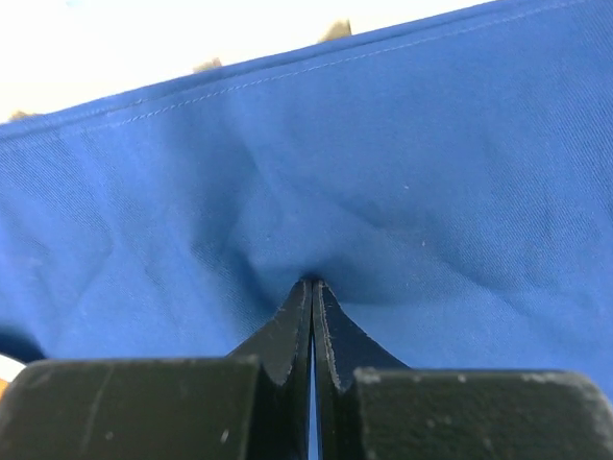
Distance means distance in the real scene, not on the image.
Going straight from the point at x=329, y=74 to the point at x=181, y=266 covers 8.1cm.
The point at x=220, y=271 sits 14.4cm from the camera.
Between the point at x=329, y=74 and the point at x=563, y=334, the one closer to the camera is the point at x=329, y=74.
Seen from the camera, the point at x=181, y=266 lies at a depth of 14.5cm.
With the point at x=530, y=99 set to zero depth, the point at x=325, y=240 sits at 2.2cm.
